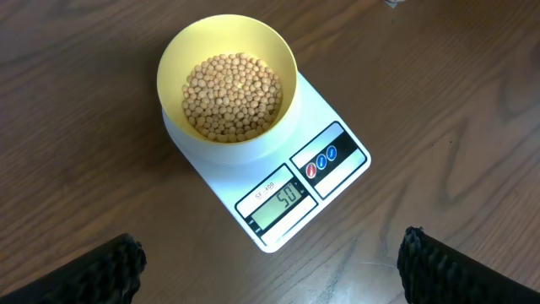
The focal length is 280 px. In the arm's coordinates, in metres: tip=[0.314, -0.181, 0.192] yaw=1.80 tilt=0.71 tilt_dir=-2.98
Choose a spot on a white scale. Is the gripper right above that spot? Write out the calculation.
White scale: pixel (338, 182)
Where the gripper would land: (260, 232)
Offset right in the image ≈ 0.081 m
Offset up in the image ≈ 0.050 m
Image right, in the arm's axes = (cos(yaw), sin(yaw)) = (cos(1.80), sin(1.80)) = (-0.227, 0.974)
Image up, in the arm's axes = (-sin(yaw), cos(yaw)) = (-0.974, -0.227)
Move = offset right × image right + offset up × image up = 0.081 × (-0.227, 0.974) + 0.050 × (-0.974, -0.227) = (-0.067, 0.068) m
New position = tip + move = (0.314, -0.181) + (-0.067, 0.068) = (0.247, -0.113) m
Distance to move = √((-0.067)² + 0.068²) = 0.095 m
Lined up (within 0.02 m)? 0.095 ≥ 0.02, so no
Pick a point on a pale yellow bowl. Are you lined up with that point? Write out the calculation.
Pale yellow bowl: pixel (171, 75)
Where the gripper would land: (260, 232)
Offset right in the image ≈ -0.083 m
Offset up in the image ≈ 0.135 m
Image right, in the arm's axes = (cos(yaw), sin(yaw)) = (cos(1.80), sin(1.80)) = (-0.227, 0.974)
Image up, in the arm's axes = (-sin(yaw), cos(yaw)) = (-0.974, -0.227)
Move = offset right × image right + offset up × image up = -0.083 × (-0.227, 0.974) + 0.135 × (-0.974, -0.227) = (-0.113, -0.111) m
New position = tip + move = (0.314, -0.181) + (-0.113, -0.111) = (0.201, -0.292) m
Distance to move = √((-0.113)² + (-0.111)²) = 0.158 m
Lined up (within 0.02 m)? 0.158 ≥ 0.02, so no
